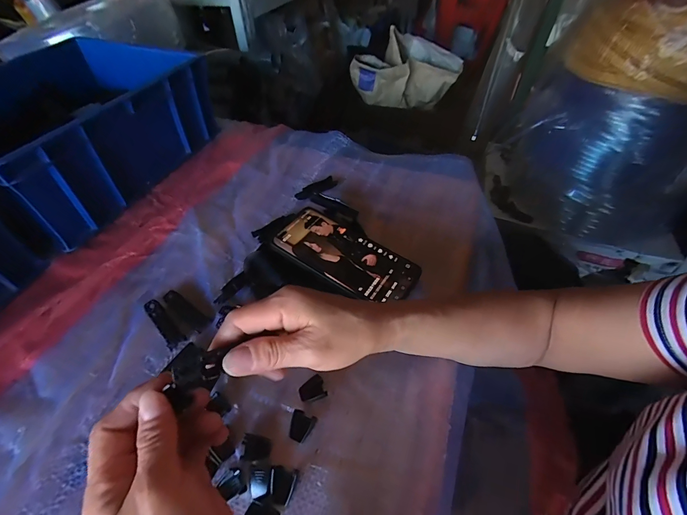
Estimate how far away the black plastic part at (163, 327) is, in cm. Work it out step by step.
Edges: (147, 301), (178, 344)
True size across the view ≈ 5.4 cm
Size in pixels = sqrt((178 - 147)^2 + (344 - 301)^2) = 53 px
Focal length ≈ 340 px
Depth = focal length * true size / size in pixels = 340 * 5.4 / 53 = 34.6 cm
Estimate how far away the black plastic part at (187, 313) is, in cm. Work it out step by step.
Edges: (164, 294), (206, 327)
True size across the view ≈ 5.7 cm
Size in pixels = sqrt((206 - 164)^2 + (327 - 294)^2) = 53 px
Depth = focal length * true size / size in pixels = 340 * 5.7 / 53 = 36.6 cm
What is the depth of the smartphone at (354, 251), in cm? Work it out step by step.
Edges: (284, 227), (408, 294)
True size across the view ≈ 16.0 cm
Size in pixels = sqrt((408 - 284)^2 + (294 - 227)^2) = 141 px
Depth = focal length * true size / size in pixels = 340 * 16.0 / 141 = 38.6 cm
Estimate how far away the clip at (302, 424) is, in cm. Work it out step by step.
Edges: (305, 412), (292, 439)
True size across the view ≈ 2.5 cm
Size in pixels = sqrt((305 - 292)^2 + (439 - 412)^2) = 30 px
Depth = focal length * true size / size in pixels = 340 * 2.5 / 30 = 28.3 cm
